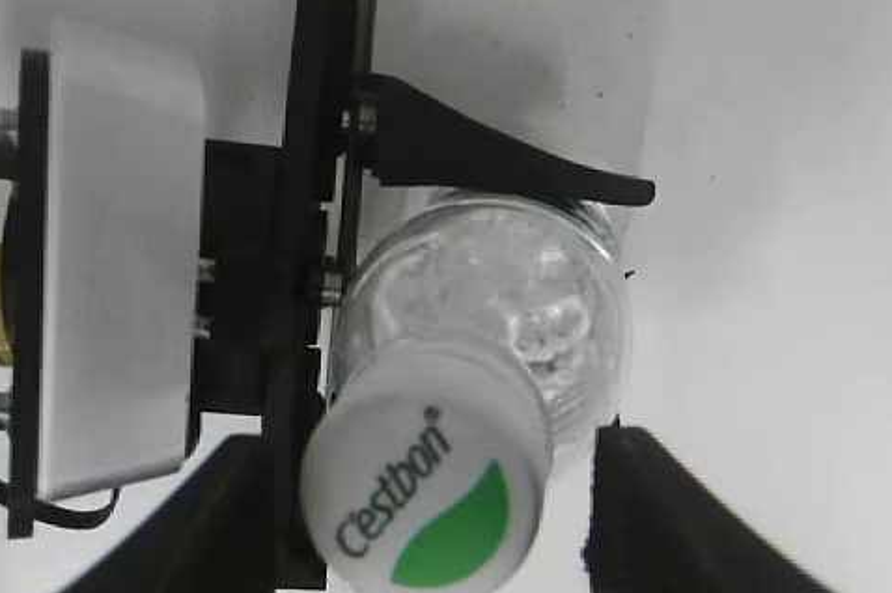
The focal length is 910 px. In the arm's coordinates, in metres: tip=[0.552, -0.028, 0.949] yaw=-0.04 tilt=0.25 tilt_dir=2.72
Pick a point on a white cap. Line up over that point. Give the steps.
White cap: at (426, 502)
Where the gripper would land: (434, 497)
Error right in the picture: about 0.000 m
Error up in the picture: about 0.002 m
Picture right, in the arm's axes = (cos(yaw), sin(yaw)) = (cos(-0.04), sin(-0.04)) = (0.999, -0.040)
Picture up, in the arm's axes = (-sin(yaw), cos(yaw)) = (0.040, 0.999)
Move = error right * picture right + error up * picture up = 0.000 * (0.999, -0.040) + 0.002 * (0.040, 0.999) = (0.000, 0.002) m
Target = tip + move = (0.552, -0.028) + (0.000, 0.002) = (0.552, -0.026) m
Distance to move = sqrt(0.000^2 + 0.002^2) = 0.002 m
Lined up before moving (within 0.02 m)? 0.002 < 0.02, so yes
